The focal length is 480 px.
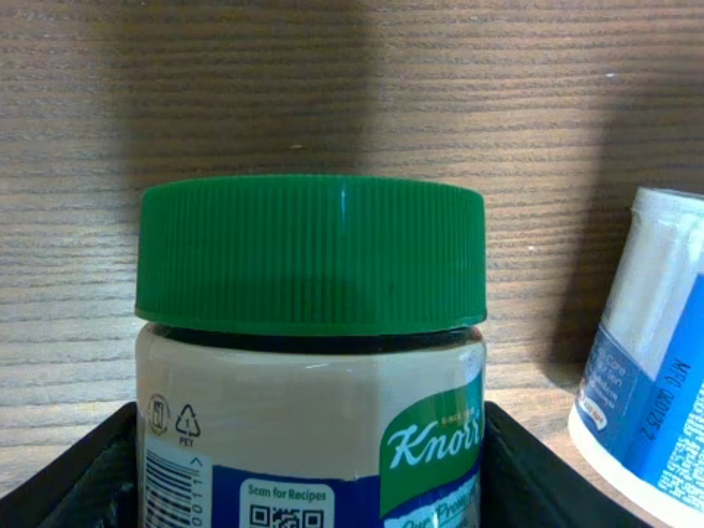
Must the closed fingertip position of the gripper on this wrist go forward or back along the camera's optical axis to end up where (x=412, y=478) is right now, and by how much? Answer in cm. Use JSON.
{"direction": "back", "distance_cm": 2.7}

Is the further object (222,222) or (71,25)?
(71,25)

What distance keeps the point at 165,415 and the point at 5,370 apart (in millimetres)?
106

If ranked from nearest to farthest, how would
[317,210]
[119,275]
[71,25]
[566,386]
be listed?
[317,210] < [71,25] < [119,275] < [566,386]

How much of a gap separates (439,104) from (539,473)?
4.30 inches

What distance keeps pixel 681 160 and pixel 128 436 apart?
187 millimetres

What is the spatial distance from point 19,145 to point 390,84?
0.10 m

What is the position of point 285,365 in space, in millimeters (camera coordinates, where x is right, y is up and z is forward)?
(-9, -14, 63)

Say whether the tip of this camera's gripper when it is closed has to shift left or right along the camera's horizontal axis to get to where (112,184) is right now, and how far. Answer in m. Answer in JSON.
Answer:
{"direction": "left", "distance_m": 0.059}

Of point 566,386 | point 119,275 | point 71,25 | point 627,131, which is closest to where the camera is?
point 71,25

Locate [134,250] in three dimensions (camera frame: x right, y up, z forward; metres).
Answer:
(-0.065, 0.004, 0.136)

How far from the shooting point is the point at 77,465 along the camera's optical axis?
0.205 ft

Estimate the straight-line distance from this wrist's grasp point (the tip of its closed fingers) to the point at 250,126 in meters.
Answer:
0.09

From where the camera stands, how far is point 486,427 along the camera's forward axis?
0.275 feet

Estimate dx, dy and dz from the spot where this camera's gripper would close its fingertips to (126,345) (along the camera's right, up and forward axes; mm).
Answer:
(-61, 8, 49)

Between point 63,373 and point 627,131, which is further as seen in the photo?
point 627,131

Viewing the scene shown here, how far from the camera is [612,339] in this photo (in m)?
0.15

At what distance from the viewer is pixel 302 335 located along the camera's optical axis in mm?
64

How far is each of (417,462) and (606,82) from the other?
0.14 m

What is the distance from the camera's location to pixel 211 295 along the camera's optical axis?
0.07m

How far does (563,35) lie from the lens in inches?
5.85

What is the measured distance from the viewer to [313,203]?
2.55 inches

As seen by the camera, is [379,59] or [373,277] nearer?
[373,277]

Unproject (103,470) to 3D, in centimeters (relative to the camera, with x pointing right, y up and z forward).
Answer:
(-3.6, -3.0, 6.5)

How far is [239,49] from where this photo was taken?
0.13 m

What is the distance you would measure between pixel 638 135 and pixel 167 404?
166 mm

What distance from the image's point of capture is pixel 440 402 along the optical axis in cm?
7.1
